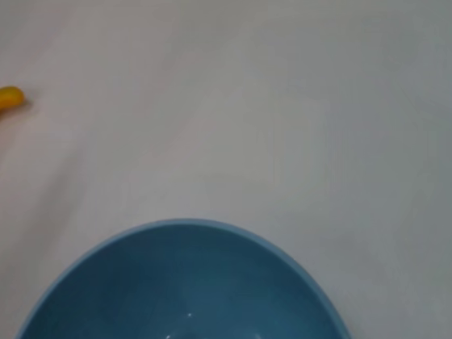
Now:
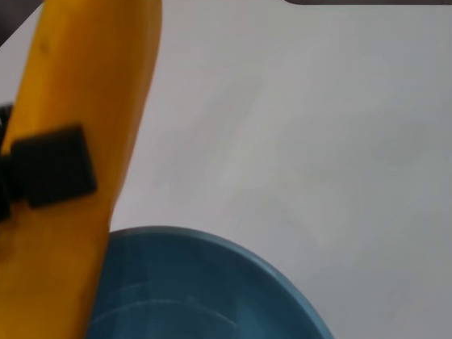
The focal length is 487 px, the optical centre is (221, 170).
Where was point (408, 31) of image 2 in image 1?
out of view
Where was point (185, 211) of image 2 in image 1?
[96, 68]
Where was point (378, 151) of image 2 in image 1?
[294, 3]
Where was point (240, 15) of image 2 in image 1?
out of view
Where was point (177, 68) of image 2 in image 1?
out of view
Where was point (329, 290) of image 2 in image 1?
[231, 139]
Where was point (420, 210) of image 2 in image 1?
[326, 60]
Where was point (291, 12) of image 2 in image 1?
out of view
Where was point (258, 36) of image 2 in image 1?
out of view
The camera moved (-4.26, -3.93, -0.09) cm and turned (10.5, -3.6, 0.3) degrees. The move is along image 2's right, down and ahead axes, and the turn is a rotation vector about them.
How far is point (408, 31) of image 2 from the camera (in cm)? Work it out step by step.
In image 1: out of view, so can't triangulate
Depth ≈ 42.8 cm
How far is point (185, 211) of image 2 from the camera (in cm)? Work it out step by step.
In image 1: (96, 68)
Lens distortion: small
Corrected for the turn = (96, 68) rotated by (-10.5, 3.6, -0.3) degrees = (130, 160)
Shift in x = 130 - 185 = -55 px
Pixels from centre = 130 - 221 = -91 px
Depth = (focal length * move right - pixels from centre * move ahead) / shift = (487 * (-4.26) - (-91) * (-0.09)) / (-55) = (-2074.62 - 8.19) / (-55) = -2082.81 / (-55) = 37.9 cm
